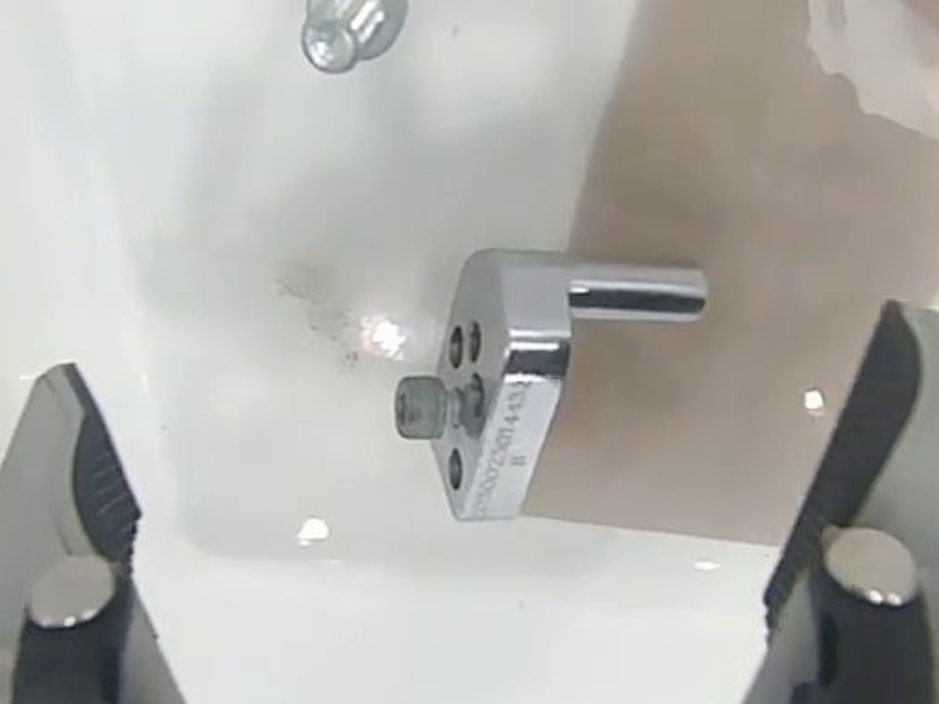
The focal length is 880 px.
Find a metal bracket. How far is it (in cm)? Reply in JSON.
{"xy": [524, 325], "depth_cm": 12.6}
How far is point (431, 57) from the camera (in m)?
0.124
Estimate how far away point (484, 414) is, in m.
0.135
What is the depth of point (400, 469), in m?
0.170
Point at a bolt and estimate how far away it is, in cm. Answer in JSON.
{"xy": [350, 19], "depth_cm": 11.7}
